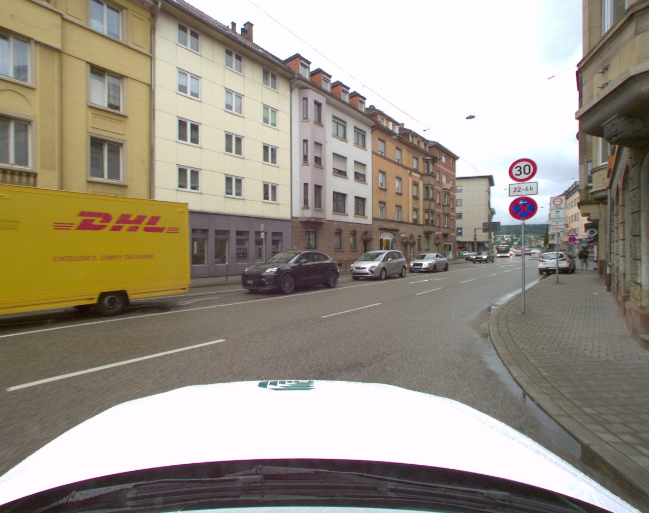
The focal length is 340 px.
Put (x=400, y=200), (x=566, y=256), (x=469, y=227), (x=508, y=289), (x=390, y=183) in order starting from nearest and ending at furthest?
1. (x=508, y=289)
2. (x=566, y=256)
3. (x=390, y=183)
4. (x=400, y=200)
5. (x=469, y=227)

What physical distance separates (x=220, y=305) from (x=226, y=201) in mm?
12019

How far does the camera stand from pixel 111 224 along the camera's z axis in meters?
7.44

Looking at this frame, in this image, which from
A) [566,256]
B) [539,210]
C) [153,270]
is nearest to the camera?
[153,270]

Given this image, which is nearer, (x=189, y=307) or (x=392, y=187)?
(x=189, y=307)

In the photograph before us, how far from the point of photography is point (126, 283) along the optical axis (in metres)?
7.71

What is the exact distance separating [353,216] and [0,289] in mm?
28116

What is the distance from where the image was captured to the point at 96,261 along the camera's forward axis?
23.1 ft

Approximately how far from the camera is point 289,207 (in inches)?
971

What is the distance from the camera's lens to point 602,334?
22.4 ft

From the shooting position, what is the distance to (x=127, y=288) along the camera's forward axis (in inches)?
304

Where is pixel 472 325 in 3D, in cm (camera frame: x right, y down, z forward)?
(317, 147, 798)

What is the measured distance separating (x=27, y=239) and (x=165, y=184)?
37.9ft

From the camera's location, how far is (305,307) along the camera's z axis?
31.8ft

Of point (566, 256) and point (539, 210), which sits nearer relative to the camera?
point (539, 210)

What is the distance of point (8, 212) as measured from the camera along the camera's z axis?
5.83 meters

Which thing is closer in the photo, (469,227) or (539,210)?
(539,210)

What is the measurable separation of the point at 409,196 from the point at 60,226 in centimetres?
3996

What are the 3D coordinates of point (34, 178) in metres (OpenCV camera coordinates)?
(-11.50, -3.03, 12.17)

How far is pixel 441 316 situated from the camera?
902 centimetres

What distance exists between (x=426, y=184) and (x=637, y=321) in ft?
139

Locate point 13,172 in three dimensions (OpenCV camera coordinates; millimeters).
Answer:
(-11797, -3126, 11527)

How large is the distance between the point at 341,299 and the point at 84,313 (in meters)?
7.17
